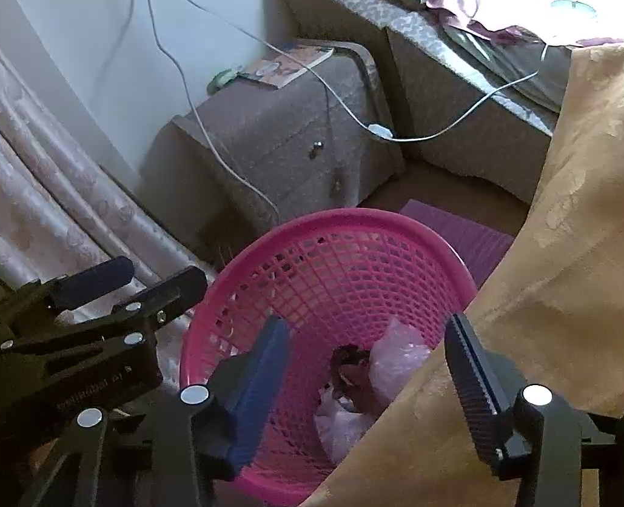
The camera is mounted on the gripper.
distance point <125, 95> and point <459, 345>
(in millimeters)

1035 millimeters.

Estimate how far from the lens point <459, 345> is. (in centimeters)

9.9 centimeters.

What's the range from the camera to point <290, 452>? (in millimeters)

275 millimeters.

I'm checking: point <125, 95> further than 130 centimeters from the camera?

No.

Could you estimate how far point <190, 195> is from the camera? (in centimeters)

111.3 centimeters.

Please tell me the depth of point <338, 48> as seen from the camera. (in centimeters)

82.8 centimeters.

